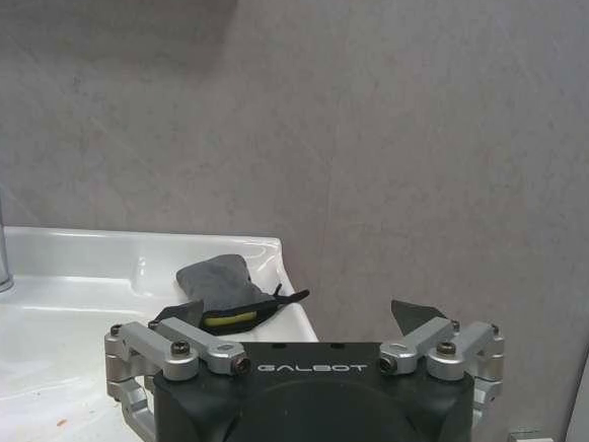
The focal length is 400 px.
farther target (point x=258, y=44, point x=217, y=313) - Point x=258, y=44.
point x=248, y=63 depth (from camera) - 580 millimetres.
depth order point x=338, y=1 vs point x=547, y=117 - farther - Point x=547, y=117.
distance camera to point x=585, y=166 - 741 millimetres.
